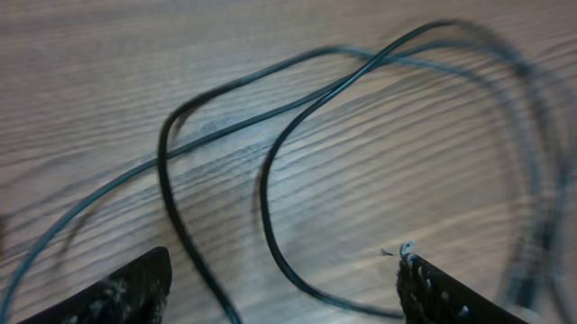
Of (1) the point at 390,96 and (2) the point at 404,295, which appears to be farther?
(1) the point at 390,96

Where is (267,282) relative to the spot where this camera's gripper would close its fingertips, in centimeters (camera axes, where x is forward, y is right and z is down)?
(10.7, -1.4, 4.9)

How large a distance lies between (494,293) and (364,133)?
0.170m

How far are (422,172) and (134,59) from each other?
9.08 inches

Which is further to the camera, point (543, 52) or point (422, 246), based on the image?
point (543, 52)

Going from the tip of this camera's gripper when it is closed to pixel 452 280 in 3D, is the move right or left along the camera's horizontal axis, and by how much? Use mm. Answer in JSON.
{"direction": "right", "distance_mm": 41}

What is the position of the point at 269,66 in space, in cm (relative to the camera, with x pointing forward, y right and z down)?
(21.9, -1.5, -7.3)

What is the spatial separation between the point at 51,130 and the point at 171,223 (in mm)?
97

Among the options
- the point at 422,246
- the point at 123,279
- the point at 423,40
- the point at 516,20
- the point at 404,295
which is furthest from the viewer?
the point at 516,20

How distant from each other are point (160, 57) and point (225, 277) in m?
0.160

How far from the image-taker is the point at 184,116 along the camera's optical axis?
203 millimetres

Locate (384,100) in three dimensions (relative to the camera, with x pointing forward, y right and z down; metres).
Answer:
(0.235, 0.076, -0.051)

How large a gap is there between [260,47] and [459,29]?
18.0 centimetres

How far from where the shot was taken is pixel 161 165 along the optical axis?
19.7 cm

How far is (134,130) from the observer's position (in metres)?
0.196

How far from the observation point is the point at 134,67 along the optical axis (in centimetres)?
20.0

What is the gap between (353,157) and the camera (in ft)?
0.738

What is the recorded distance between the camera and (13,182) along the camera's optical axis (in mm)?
179

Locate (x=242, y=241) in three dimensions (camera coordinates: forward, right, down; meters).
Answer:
(0.202, -0.033, 0.054)

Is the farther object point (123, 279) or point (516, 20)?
point (516, 20)

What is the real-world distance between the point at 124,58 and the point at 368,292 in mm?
240

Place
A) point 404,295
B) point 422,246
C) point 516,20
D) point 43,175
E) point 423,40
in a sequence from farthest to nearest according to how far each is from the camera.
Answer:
1. point 516,20
2. point 423,40
3. point 422,246
4. point 43,175
5. point 404,295

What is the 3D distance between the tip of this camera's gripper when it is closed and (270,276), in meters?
0.118

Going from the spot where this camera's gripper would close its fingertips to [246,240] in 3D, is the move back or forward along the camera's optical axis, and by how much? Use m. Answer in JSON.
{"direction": "forward", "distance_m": 0.107}

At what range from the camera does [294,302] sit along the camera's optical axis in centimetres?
20.5

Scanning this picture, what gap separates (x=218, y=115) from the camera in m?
0.208

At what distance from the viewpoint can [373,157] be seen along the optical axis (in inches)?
8.98
